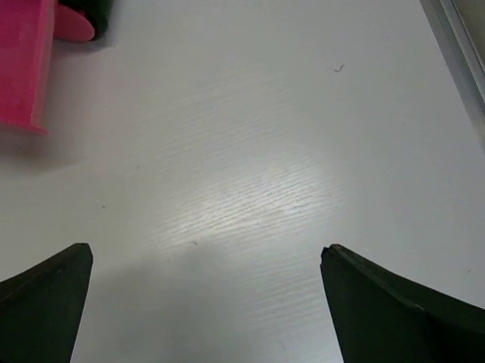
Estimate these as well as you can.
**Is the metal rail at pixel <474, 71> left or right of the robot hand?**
That's right.

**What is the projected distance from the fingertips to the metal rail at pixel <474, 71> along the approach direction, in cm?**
The metal rail at pixel <474, 71> is 23 cm ahead.

